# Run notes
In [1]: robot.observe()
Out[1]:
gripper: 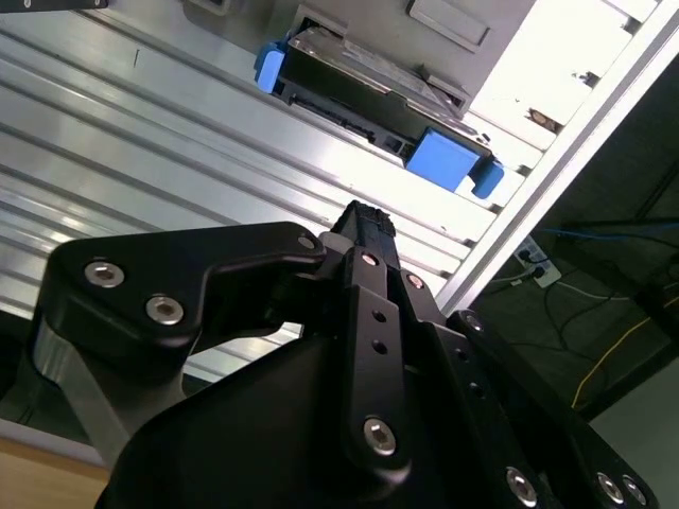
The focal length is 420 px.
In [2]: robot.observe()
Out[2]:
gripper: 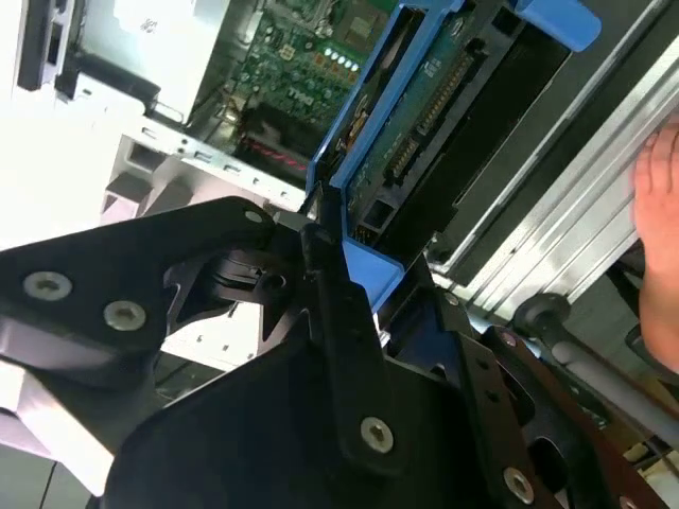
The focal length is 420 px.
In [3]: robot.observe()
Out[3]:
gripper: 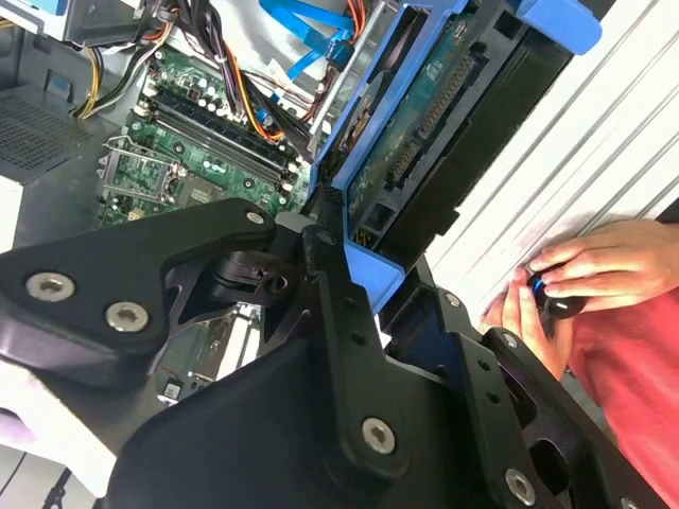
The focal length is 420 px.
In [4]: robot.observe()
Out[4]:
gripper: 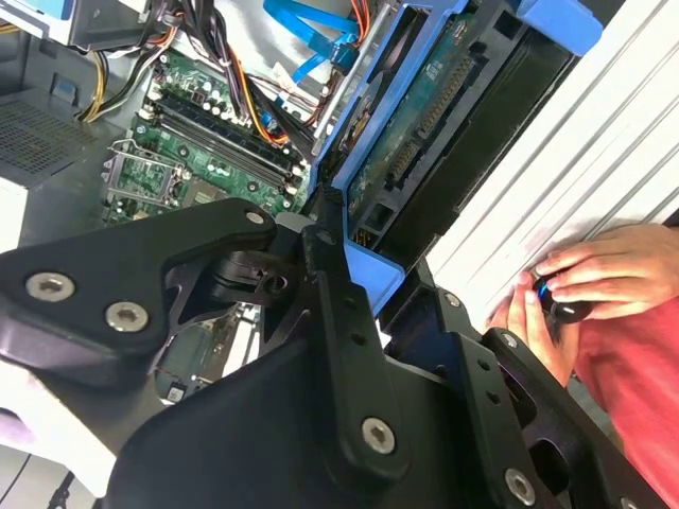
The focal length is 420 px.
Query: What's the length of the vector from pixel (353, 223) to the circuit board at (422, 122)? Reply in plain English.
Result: Roughly 3.7 cm in a straight line.
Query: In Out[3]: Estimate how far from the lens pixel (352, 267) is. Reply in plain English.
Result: Maybe 12.4 cm.
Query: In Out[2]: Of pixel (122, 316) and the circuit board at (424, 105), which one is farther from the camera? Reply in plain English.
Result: That would be the circuit board at (424, 105).
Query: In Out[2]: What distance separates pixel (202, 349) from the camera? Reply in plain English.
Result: Depth: 63.0 cm.
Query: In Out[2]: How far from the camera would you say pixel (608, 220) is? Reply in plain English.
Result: Somewhere near 54.6 cm.
